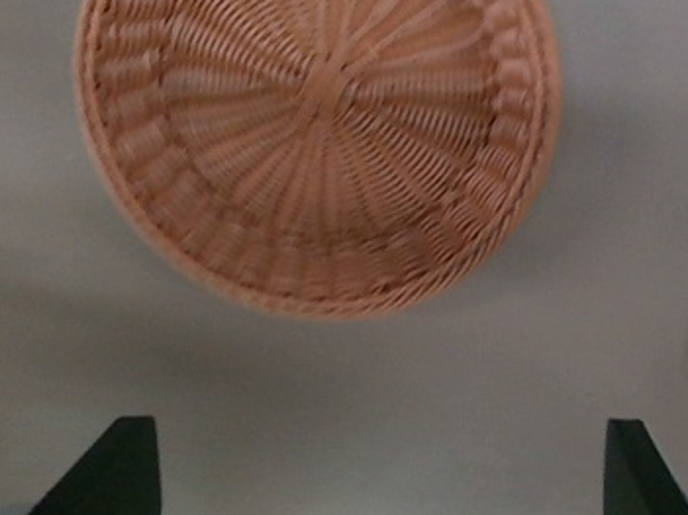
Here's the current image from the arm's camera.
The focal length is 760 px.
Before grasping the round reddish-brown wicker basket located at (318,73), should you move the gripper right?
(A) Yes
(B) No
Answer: (B) No
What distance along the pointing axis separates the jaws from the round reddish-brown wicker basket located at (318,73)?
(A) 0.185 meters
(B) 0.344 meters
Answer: (B) 0.344 meters
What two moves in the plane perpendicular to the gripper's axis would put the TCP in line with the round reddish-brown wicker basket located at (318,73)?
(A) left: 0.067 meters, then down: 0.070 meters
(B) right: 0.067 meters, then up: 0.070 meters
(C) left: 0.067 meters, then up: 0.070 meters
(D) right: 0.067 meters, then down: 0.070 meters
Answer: (C) left: 0.067 meters, then up: 0.070 meters
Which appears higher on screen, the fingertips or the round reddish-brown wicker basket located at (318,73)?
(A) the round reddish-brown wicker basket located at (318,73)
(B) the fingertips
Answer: (A) the round reddish-brown wicker basket located at (318,73)
